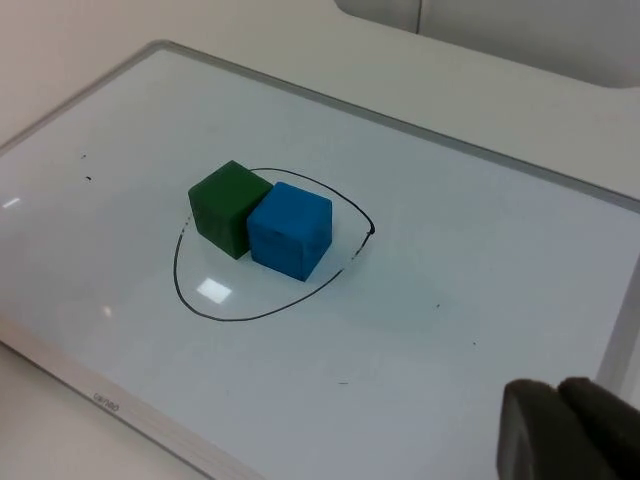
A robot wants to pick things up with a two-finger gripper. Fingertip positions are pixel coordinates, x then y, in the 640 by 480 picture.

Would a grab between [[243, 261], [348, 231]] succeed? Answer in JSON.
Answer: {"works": true}

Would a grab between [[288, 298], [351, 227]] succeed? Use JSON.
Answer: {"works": false, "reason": "slips"}

